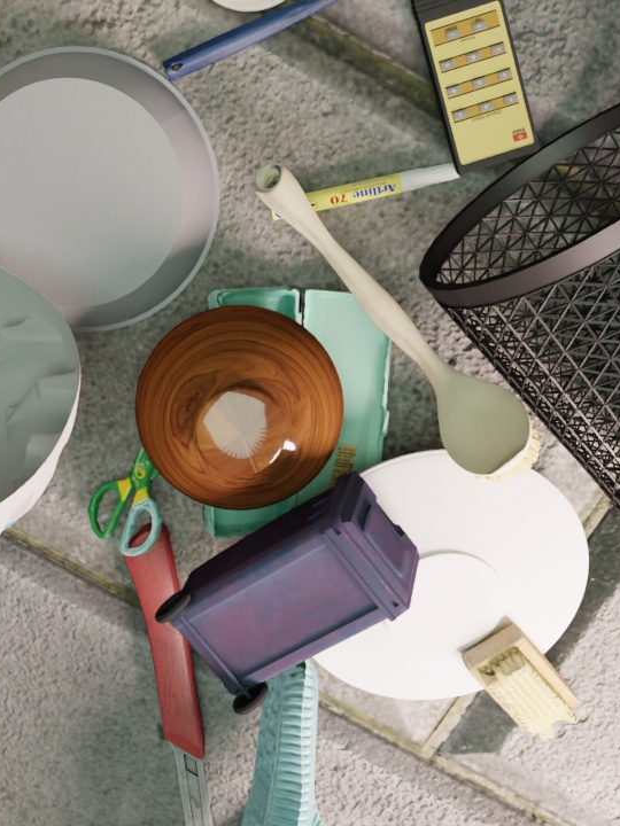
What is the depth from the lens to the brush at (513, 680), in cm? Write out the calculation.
Edge pixels: (478, 643), (555, 736)
Actual span parallel to the image plane: about 9.2 cm
Apparent span = sqrt((555 - 478)^2 + (736 - 643)^2) = 121 px
Focal length: about 1050 px
Depth = focal length * actual span / apparent span = 1050 * 9.2 / 121 = 79.8 cm
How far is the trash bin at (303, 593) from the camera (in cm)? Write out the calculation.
Edge pixels: (200, 655), (402, 528)
Actual span parallel to the image plane: about 16.5 cm
Apparent span = sqrt((402 - 200)^2 + (655 - 528)^2) = 239 px
Depth = focal length * actual span / apparent span = 1050 * 16.5 / 239 = 72.5 cm
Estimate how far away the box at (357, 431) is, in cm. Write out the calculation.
Edge pixels: (245, 288), (245, 535)
Actual span parallel to the image plane: about 18.2 cm
Apparent span = 535 - 288 = 247 px
Depth = focal length * actual span / apparent span = 1050 * 18.2 / 247 = 77.4 cm
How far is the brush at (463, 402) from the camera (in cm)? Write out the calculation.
Edge pixels: (254, 185), (534, 463)
Actual span parallel to the image plane: about 26.6 cm
Apparent span = sqrt((534 - 254)^2 + (463 - 185)^2) = 395 px
Depth = focal length * actual span / apparent span = 1050 * 26.6 / 395 = 70.7 cm
